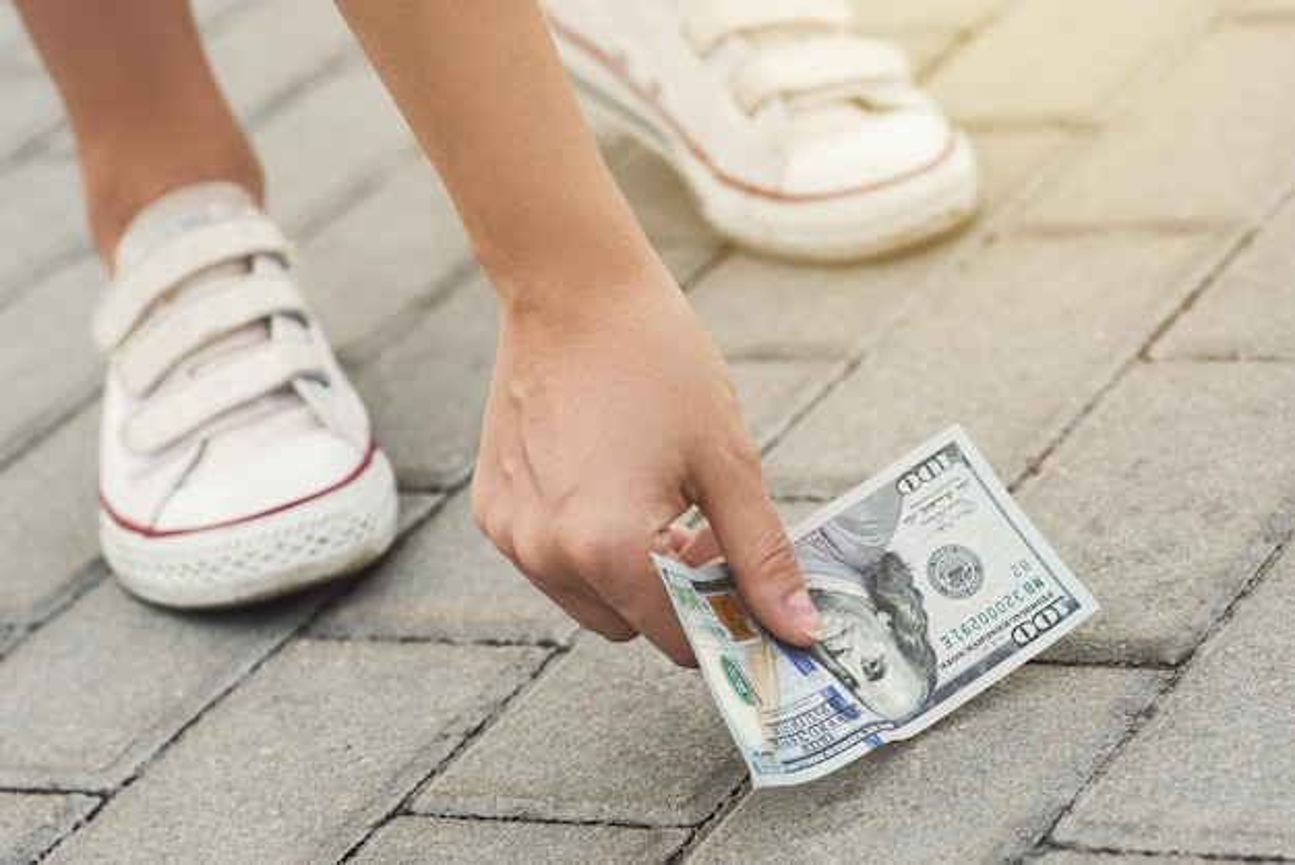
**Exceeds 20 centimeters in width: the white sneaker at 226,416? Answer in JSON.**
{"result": false}

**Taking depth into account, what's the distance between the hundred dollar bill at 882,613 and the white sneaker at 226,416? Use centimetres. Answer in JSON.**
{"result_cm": 27.1}

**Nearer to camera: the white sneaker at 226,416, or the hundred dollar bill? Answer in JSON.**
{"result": "hundred dollar bill"}

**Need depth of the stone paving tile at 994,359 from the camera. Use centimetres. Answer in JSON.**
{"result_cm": 99.5}

